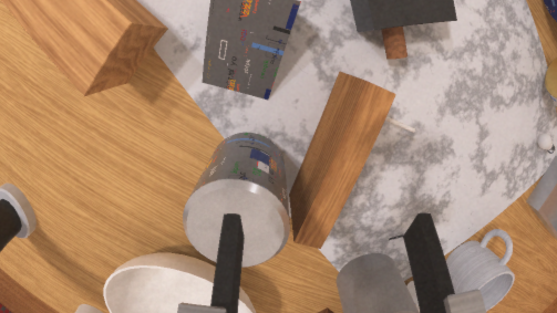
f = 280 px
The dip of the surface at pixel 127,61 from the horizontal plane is 90°.
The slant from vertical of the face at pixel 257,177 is 0°.
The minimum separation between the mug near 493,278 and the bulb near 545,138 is 0.128 m.
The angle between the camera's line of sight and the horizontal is 69°.
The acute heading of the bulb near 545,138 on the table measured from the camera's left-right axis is 26°.
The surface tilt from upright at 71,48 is 90°.
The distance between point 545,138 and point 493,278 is 0.198 m.
